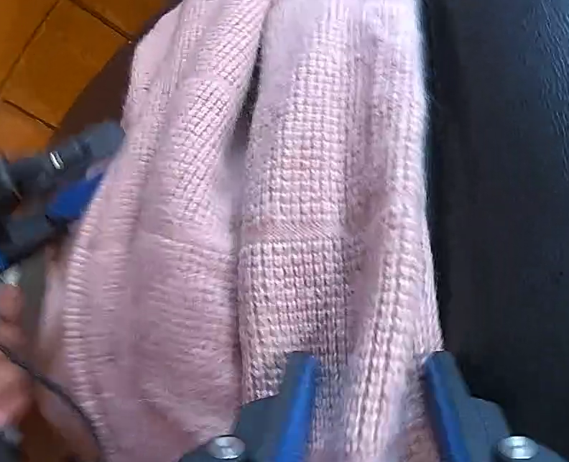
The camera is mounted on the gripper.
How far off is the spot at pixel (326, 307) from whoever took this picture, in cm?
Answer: 12.3
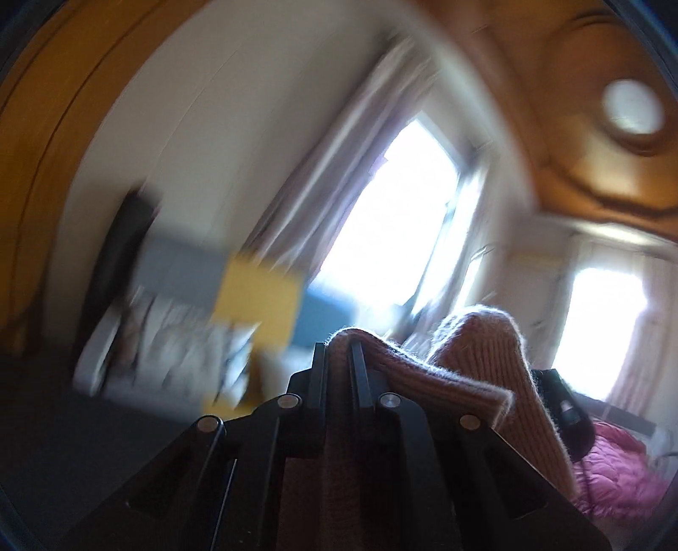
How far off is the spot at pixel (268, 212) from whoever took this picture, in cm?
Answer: 120.4
